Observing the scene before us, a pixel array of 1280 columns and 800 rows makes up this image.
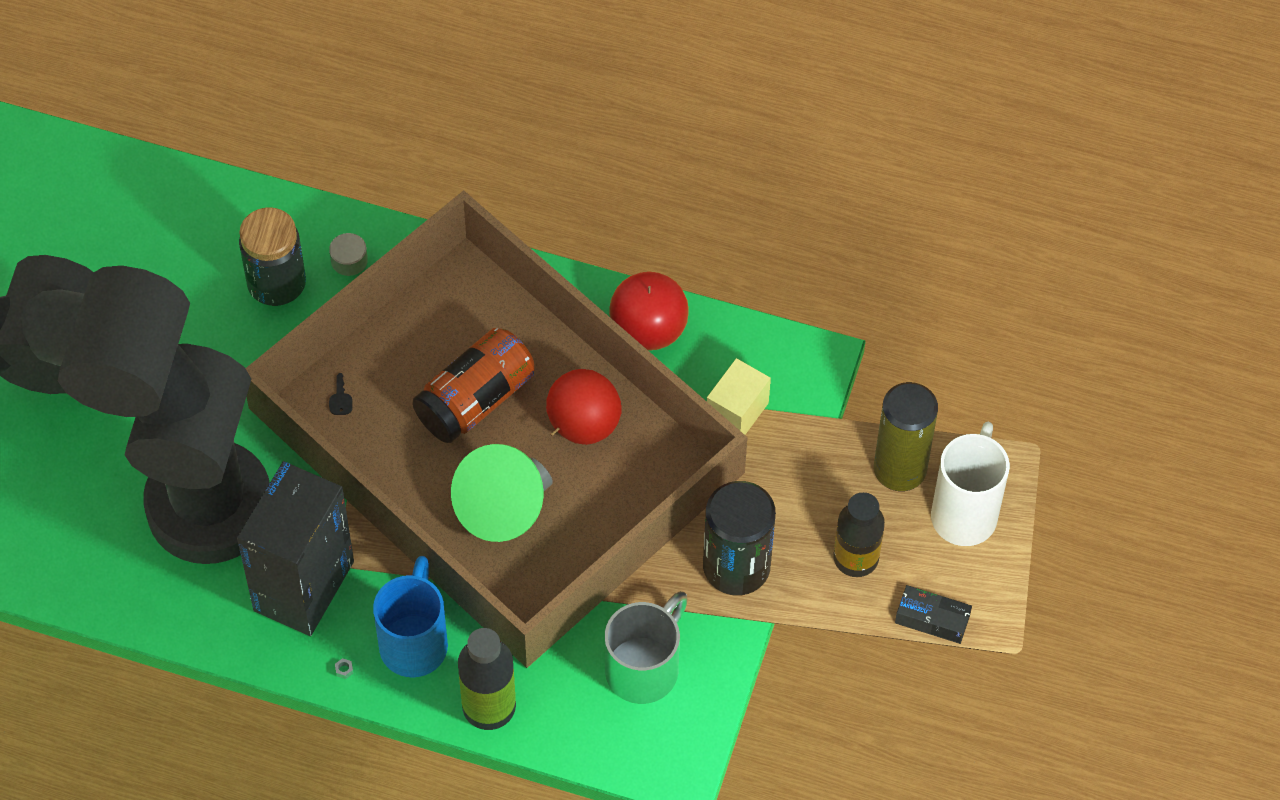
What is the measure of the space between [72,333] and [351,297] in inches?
15.83

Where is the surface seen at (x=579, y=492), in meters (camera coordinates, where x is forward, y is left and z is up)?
(3.200, 0.060, -0.091)

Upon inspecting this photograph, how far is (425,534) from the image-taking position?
3096mm

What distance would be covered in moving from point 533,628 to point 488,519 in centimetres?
14.2

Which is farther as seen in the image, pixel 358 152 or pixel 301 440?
pixel 358 152

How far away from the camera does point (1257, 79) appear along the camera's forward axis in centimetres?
453.2

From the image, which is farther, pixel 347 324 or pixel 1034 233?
pixel 1034 233

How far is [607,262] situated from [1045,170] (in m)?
0.619

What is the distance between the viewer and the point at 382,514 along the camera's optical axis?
10.292ft

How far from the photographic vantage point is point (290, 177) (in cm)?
444.3

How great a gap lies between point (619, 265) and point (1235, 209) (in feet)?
2.772

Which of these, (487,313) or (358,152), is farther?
(358,152)

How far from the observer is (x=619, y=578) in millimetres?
3141

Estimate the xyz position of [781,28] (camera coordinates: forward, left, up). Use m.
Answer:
(4.569, -0.199, 0.523)

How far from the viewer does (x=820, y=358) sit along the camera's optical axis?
328.1cm

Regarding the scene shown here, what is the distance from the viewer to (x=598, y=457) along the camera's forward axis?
3.219 meters

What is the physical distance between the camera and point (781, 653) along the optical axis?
410.1 cm

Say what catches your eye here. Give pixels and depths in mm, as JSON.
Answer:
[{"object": "cylinder", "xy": [348, 254], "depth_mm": 3308}, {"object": "box", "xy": [296, 548], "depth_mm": 2993}]
